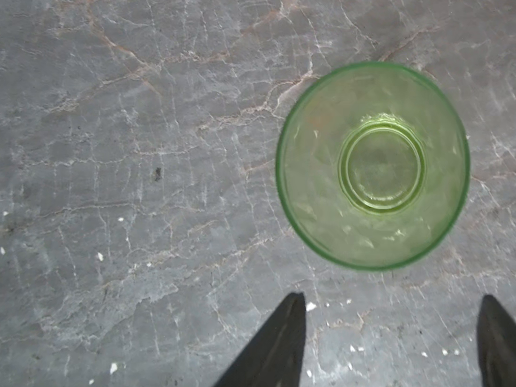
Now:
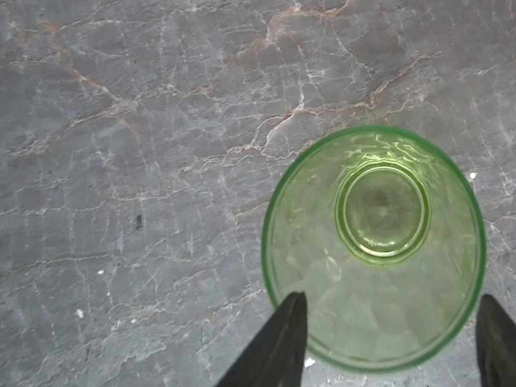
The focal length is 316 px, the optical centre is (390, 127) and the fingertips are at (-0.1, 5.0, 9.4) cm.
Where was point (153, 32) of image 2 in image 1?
[178, 5]
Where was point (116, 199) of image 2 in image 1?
[138, 153]
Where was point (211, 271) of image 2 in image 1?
[222, 220]
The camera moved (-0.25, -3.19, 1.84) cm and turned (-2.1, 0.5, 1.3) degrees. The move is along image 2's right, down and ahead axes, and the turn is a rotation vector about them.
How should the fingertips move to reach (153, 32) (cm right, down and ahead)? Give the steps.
Same point in image 1: (178, 5)
Lens distortion: small
Without the rotation = (178, 5) rotated by (2.1, -0.5, -1.3) degrees = (168, -4)
Parallax in y = -4 - 32 = -36 px
Pixels from centre = -4 - 127 = -131 px
Depth = (focal length * move down - pixels from centre * move ahead) / parallax = (316 * (-3.19) - (-131) * 1.84) / (-36) = (-1008.04 - (-241.04)) / (-36) = -767 / (-36) = 21.3 cm
Right of the camera ~ -15.9 cm
Down from the camera ~ -6.1 cm
Offset = (right, down, depth) - fingertips = (-15.9, -6.1, 21.3) - (-0.1, 5.0, 9.4) = (-15.8, -11.1, 11.9) cm
Between the fingers? no
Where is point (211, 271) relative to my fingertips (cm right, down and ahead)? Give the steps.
Same point in image 1: (222, 220)
Lens distortion: small
Without the rotation = (222, 220) rotated by (2.1, -0.5, -1.3) degrees = (222, 212)
Parallax in y = 212 - 271 = -59 px
Pixels from centre = 212 - 127 = 85 px
Depth = (focal length * move down - pixels from centre * move ahead) / parallax = (316 * (-3.19) - 85 * 1.84) / (-59) = (-1008.04 - 156.4) / (-59) = -1164.44 / (-59) = 19.7 cm
Right of the camera ~ -11.1 cm
Down from the camera ~ 8.4 cm
Offset = (right, down, depth) - fingertips = (-11.1, 8.4, 19.7) - (-0.1, 5.0, 9.4) = (-11.0, 3.4, 10.3) cm
Between the fingers? no
